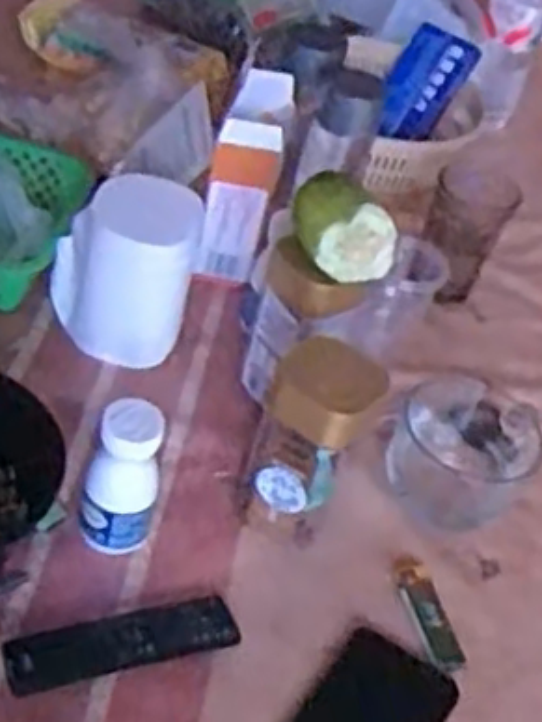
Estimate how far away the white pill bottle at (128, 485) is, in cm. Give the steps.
Endpoints: (135, 398), (109, 554)
Actual span ≈ 10.5 cm
Span in the image = √((135 - 109)² + (554 - 398)²) = 158 px
Focal length ≈ 1110 px
Depth = focal length × actual span / span in the image = 1110 × 10.5 / 158 = 73.8 cm
